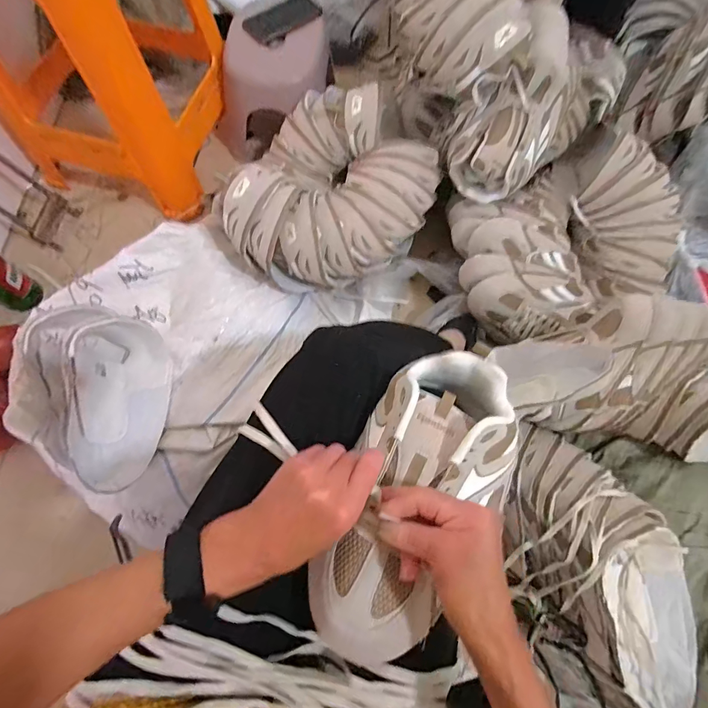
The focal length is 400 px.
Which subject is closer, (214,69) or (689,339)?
(689,339)

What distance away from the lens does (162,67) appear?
0.936 m

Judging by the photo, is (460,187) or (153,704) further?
(460,187)

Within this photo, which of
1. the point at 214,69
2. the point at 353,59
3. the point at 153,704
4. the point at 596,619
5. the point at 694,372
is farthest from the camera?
the point at 353,59

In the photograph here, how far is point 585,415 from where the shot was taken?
567 mm

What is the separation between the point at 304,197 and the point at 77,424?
0.474 meters

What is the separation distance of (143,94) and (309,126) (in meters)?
0.300

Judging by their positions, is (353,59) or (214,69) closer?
(214,69)

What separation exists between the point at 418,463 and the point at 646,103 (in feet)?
3.450

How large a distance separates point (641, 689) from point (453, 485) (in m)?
0.491

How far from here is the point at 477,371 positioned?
1.247 feet

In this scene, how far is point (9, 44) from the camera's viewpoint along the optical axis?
0.760 m

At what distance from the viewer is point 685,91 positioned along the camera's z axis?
844 mm

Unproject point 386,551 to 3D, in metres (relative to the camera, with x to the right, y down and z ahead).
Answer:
(0.025, 0.151, 0.306)

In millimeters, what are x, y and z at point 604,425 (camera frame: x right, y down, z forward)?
(361, 103, 578)

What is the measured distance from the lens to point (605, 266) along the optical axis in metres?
0.703

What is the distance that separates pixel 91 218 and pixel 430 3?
2.456 ft

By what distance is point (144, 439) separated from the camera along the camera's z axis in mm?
591

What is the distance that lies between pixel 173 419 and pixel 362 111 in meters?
0.616

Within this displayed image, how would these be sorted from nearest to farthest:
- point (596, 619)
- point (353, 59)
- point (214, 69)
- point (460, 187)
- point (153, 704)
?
point (153, 704), point (596, 619), point (460, 187), point (214, 69), point (353, 59)

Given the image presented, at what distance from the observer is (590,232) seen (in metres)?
0.748

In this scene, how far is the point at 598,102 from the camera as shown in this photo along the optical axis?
2.508 feet

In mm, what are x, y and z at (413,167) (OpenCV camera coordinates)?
(106, -331, 710)
